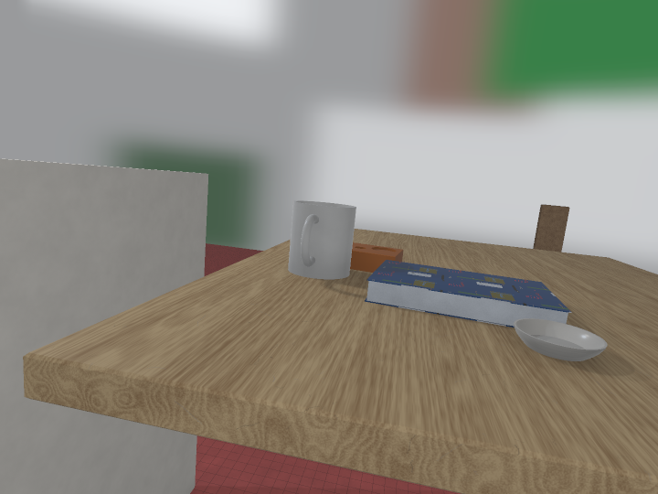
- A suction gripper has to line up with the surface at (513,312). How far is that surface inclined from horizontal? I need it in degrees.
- 90 degrees
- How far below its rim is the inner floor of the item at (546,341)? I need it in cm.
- 1.1cm
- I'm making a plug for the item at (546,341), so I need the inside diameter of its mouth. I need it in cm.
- 6.3cm
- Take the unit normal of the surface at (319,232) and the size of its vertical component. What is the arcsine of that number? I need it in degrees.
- 0 degrees
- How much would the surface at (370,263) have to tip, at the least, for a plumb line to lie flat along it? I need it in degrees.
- 0 degrees
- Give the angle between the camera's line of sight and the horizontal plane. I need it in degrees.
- 9 degrees
